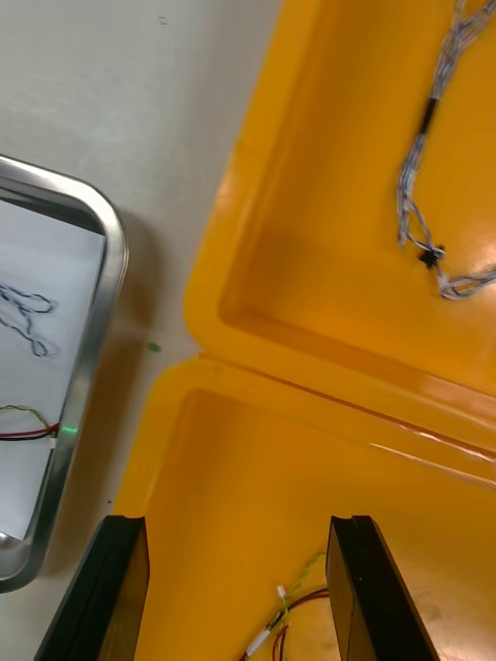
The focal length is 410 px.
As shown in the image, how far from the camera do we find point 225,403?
0.846 ft

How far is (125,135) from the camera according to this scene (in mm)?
241

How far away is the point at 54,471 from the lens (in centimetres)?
23.6

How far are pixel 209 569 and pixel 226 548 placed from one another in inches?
0.78

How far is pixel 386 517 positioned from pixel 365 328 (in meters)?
0.12

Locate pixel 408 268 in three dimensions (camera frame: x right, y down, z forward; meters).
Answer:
(0.100, -0.037, 0.240)

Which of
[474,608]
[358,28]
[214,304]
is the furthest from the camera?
[474,608]

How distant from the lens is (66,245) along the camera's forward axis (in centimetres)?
24.7

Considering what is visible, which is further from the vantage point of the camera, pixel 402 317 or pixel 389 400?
pixel 402 317

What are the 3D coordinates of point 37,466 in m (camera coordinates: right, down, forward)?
(-0.133, 0.090, 0.267)

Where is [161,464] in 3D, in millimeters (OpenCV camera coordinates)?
(-37, 65, 197)

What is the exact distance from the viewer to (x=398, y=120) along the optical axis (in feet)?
0.76

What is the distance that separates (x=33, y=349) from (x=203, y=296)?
0.14m

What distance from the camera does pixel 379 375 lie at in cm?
19.9

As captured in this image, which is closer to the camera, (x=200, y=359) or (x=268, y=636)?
(x=200, y=359)

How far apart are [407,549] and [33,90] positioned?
14.52 inches

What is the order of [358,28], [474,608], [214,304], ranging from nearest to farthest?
[214,304] → [358,28] → [474,608]

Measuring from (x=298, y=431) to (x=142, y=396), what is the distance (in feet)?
0.33

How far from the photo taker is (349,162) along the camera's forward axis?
0.23 meters

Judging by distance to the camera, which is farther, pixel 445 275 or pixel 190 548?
pixel 190 548

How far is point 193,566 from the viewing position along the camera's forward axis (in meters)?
0.27

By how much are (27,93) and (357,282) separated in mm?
227

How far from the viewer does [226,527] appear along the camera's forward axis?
268 mm
